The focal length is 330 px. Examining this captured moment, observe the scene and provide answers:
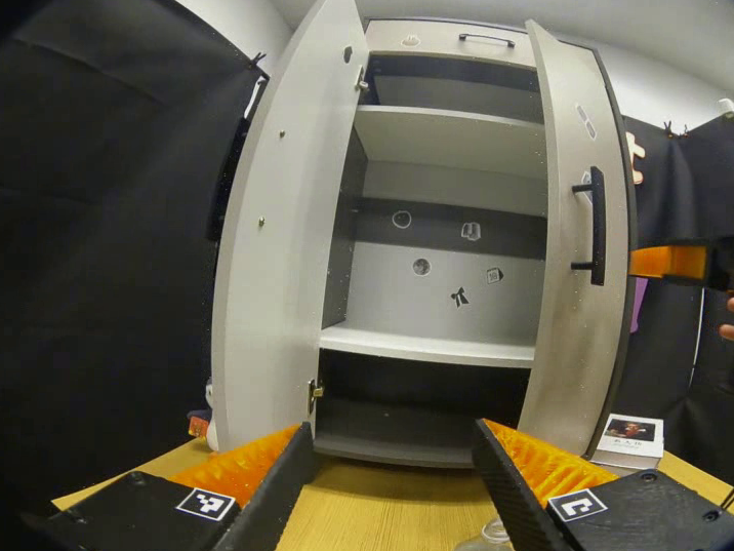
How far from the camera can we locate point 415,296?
70.6 centimetres

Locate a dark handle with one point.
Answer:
[598,226]

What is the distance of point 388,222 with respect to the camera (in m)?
0.717

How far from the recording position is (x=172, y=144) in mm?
753

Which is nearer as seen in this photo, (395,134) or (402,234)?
(395,134)

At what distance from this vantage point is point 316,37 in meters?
0.270

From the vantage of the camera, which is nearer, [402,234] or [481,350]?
[481,350]

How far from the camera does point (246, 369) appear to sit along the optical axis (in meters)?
0.245

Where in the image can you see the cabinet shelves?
[426,345]

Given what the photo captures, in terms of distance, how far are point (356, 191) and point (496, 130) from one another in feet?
1.019

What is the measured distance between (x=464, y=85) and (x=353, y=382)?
2.522 feet

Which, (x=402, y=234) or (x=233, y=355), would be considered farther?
(x=402, y=234)

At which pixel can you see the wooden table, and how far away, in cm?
(378, 523), 36.9 cm

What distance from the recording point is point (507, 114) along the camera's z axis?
635mm

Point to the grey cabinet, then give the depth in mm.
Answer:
[449,248], 696 mm

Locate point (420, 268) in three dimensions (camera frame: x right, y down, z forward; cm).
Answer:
(11.7, -1.8, 70.5)

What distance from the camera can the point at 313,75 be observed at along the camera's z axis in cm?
29.7

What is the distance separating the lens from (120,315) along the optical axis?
0.665 metres

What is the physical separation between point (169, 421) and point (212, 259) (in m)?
0.631

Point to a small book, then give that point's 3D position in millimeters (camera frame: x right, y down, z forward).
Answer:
[629,437], at (597, 428, 481)

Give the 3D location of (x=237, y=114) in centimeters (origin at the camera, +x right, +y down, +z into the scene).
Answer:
(-48.9, -66.7, 100.4)

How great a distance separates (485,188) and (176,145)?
0.857 metres
